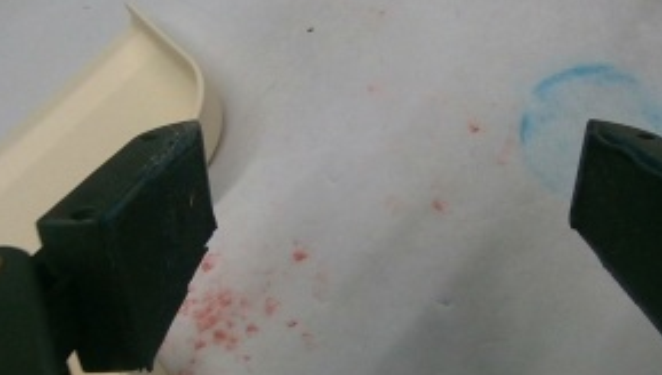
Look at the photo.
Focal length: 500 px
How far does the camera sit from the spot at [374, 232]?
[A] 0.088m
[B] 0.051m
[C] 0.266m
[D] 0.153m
[D]

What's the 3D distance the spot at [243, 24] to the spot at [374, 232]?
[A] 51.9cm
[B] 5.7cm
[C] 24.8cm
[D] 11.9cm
[D]

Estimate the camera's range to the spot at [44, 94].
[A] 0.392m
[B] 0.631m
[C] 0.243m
[C]

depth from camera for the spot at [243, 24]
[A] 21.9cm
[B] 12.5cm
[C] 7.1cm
[A]

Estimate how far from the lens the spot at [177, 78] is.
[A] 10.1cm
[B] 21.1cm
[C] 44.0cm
[B]

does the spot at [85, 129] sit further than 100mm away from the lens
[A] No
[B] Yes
[B]

